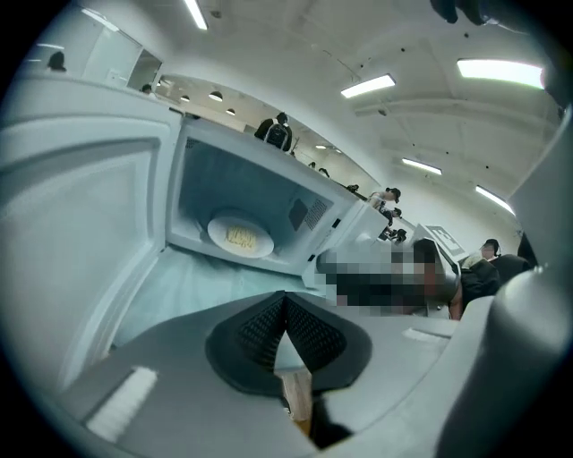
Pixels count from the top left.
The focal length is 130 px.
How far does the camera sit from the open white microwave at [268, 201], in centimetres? It's roughly 46.2 cm from the lens.
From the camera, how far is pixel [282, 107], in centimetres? Approximately 288.3 cm.
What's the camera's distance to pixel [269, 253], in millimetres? Depth: 297 mm.
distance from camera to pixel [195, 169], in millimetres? I'd say 273 mm.
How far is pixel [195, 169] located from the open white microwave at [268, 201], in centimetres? About 24.9 cm apart.
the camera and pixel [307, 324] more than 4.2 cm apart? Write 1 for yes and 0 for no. 1
